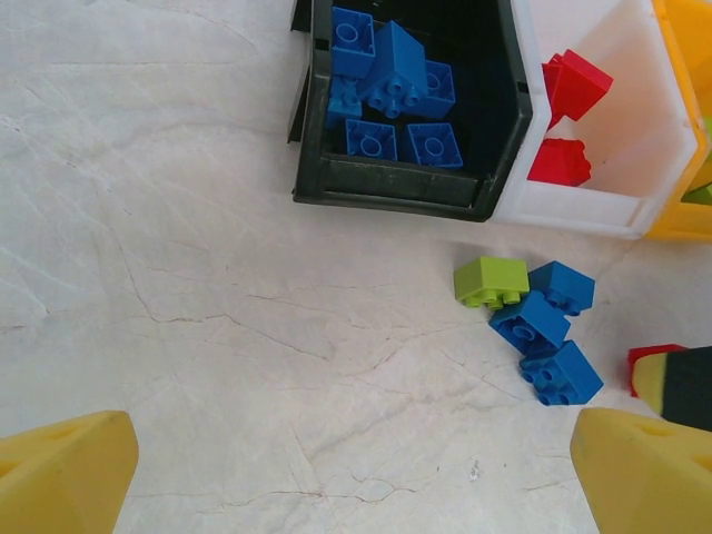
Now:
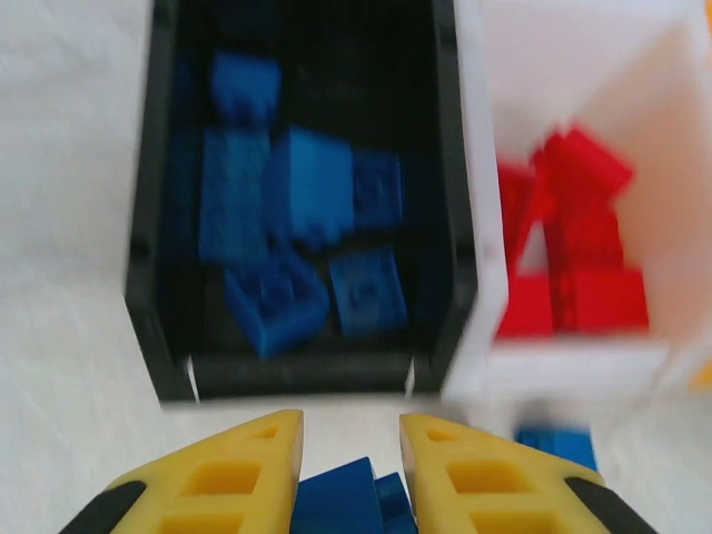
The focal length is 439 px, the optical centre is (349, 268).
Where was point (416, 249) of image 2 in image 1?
[474, 111]
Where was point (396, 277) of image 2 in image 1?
[454, 140]
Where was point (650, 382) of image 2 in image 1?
[629, 217]
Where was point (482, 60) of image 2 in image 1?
out of view
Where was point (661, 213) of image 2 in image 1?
[626, 109]
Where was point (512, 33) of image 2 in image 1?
out of view
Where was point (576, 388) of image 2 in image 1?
[584, 217]
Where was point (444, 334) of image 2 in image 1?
[510, 144]
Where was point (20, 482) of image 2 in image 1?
[164, 273]
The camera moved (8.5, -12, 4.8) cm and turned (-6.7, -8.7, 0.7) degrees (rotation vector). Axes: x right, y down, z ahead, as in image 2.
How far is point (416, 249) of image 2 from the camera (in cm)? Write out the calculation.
In image 1: (474, 111)
Lens distortion: small
With the camera's turn undone = (474, 111) rotated by (6.7, 8.7, -0.7) degrees = (557, 36)
Parallax in y = 36 − 249 = -213 px
Pixels from centre = 36 − 268 = -232 px
Depth = (focal length × move down − pixels from centre × move ahead) ÷ parallax = (439 × (-12) − (-232) × 4.8) ÷ (-213) = (-5268 − (-1113.6)) ÷ (-213) = -4154.4 ÷ (-213) = 19.5 cm
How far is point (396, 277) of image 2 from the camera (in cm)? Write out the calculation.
In image 1: (454, 140)
Lens distortion: small
With the camera's turn undone = (454, 140) rotated by (6.7, 8.7, -0.7) degrees = (532, 72)
Parallax in y = 72 − 277 = -205 px
Pixels from centre = 72 − 268 = -196 px
Depth = (focal length × move down − pixels from centre × move ahead) ÷ parallax = (439 × (-12) − (-196) × 4.8) ÷ (-205) = (-5268 − (-940.8)) ÷ (-205) = -4327.2 ÷ (-205) = 21.1 cm
